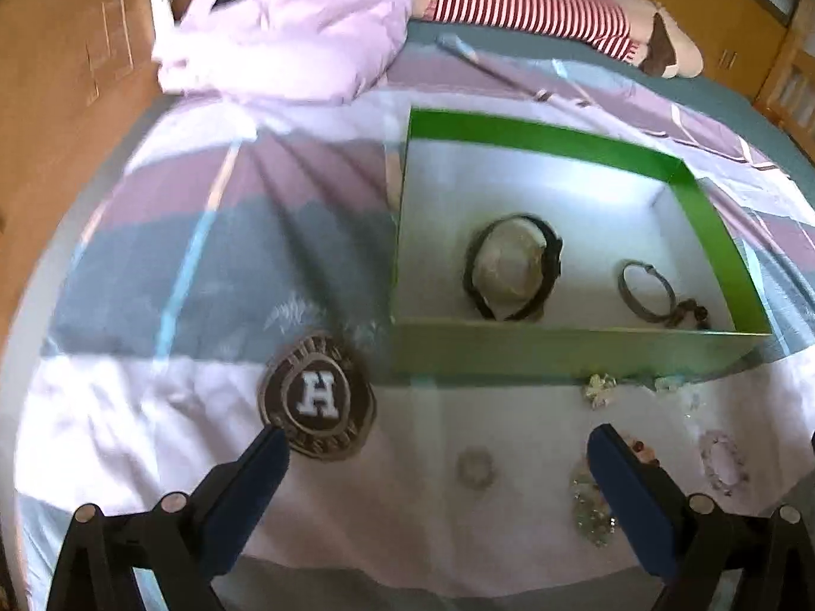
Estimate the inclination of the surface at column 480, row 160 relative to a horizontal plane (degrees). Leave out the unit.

85

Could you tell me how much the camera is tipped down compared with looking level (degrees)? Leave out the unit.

58

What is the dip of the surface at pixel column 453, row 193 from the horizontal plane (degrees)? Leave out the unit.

2

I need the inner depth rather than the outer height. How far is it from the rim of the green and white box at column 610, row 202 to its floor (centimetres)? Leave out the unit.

6.8

